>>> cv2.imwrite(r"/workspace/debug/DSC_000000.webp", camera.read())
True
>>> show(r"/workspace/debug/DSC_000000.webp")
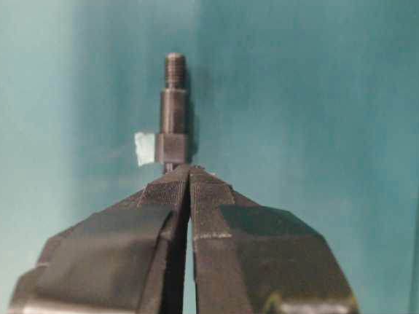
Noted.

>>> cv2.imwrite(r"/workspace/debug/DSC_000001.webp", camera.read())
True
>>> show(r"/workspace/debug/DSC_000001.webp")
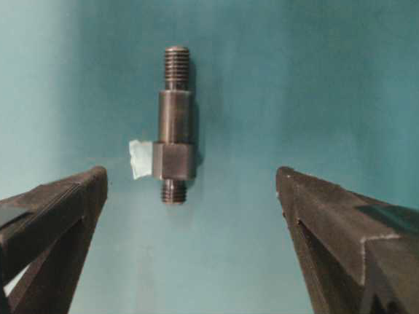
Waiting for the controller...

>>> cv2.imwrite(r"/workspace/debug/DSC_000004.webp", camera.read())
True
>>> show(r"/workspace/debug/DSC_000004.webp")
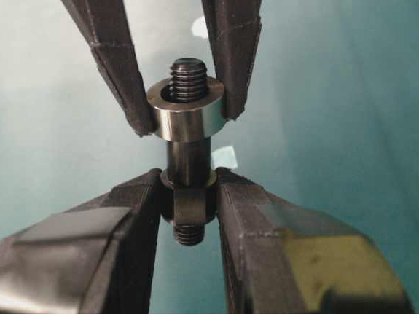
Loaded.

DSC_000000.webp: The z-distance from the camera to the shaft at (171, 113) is 23 cm.
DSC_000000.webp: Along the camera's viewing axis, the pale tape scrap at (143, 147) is 24 cm out.
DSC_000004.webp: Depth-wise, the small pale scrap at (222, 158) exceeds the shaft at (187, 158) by 10 cm.
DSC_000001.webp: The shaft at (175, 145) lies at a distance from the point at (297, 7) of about 8 cm.
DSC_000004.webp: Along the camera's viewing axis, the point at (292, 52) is 26 cm out.
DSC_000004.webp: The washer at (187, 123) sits 13 cm from the camera.
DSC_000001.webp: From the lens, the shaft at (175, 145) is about 19 cm away.
